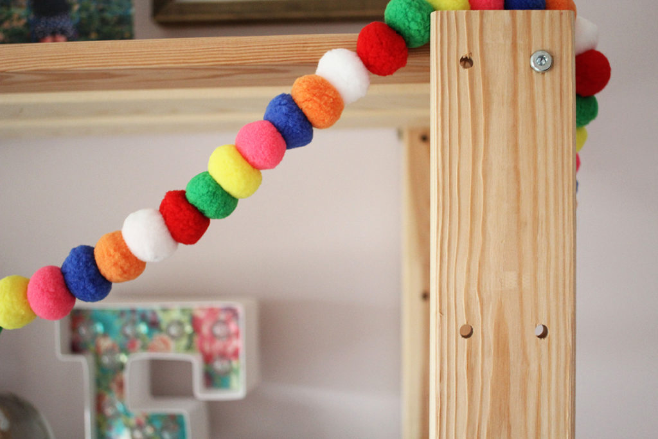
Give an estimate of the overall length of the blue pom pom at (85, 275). Around 3 cm.
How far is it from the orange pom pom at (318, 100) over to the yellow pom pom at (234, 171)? Around 5 cm.
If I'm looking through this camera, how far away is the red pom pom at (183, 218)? Around 31 cm.
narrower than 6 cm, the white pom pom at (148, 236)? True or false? True.
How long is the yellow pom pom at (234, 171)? Around 3 cm.
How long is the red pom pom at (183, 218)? Around 3 cm.
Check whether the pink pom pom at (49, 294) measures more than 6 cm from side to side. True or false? False.
